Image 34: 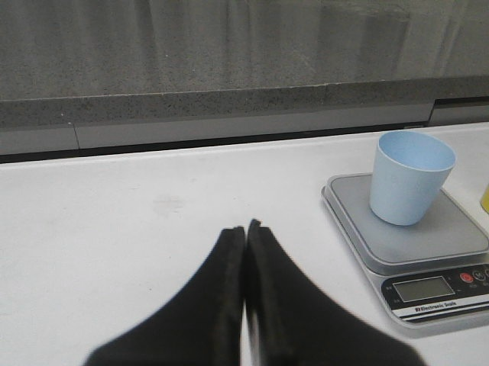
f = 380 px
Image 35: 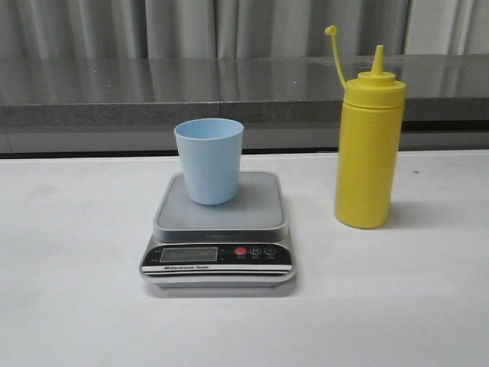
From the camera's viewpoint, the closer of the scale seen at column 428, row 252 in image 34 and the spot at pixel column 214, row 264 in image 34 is the spot at pixel column 214, row 264 in image 34.
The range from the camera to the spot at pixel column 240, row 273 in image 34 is 9 centimeters.
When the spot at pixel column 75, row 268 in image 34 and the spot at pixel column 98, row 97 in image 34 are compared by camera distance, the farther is the spot at pixel column 98, row 97 in image 34.
